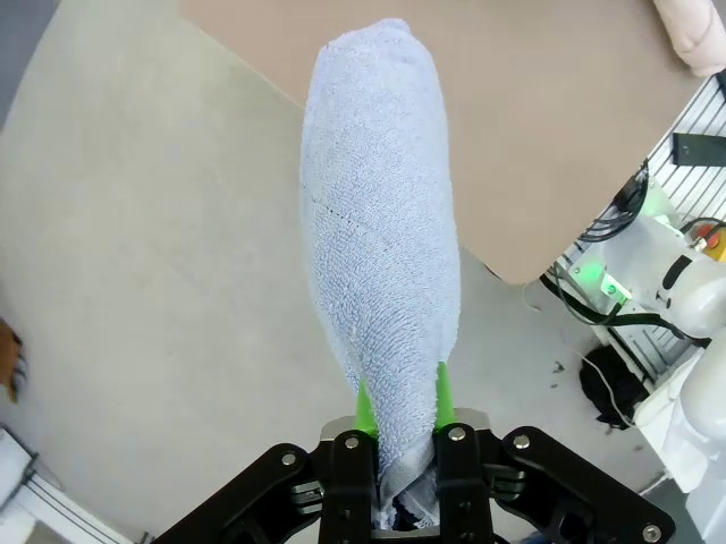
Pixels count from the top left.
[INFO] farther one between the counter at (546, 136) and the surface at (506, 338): the surface at (506, 338)
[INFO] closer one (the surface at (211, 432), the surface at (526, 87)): the surface at (526, 87)
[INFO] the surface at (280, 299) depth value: 5 feet
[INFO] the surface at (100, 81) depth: 4 feet
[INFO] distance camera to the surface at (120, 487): 7 feet
